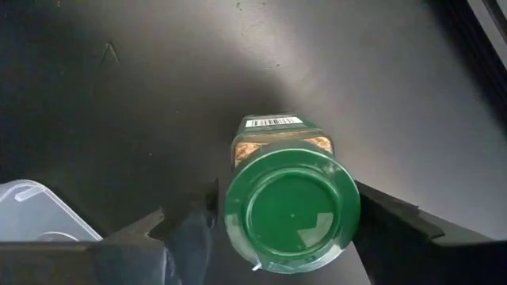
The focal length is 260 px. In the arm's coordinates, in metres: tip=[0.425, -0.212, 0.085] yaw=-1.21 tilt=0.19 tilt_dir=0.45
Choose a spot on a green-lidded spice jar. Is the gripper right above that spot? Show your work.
Green-lidded spice jar: at (292, 207)
Going straight down, the gripper lands at: (281, 187)
Error right in the image ≈ 0.000 m
Error up in the image ≈ 0.004 m
Image right, in the arm's axes = (cos(yaw), sin(yaw)) = (cos(-1.21), sin(-1.21)) = (0.353, -0.936)
Image up, in the arm's axes = (-sin(yaw), cos(yaw)) = (0.936, 0.353)
Move = error right × image right + error up × image up = 0.000 × (0.353, -0.936) + 0.004 × (0.936, 0.353) = (0.004, 0.001) m
New position = tip + move = (0.425, -0.212) + (0.004, 0.001) = (0.429, -0.211) m
Distance to move = √(0.004² + 0.001²) = 0.004 m
Lined up (within 0.02 m)? 0.004 < 0.02, so yes
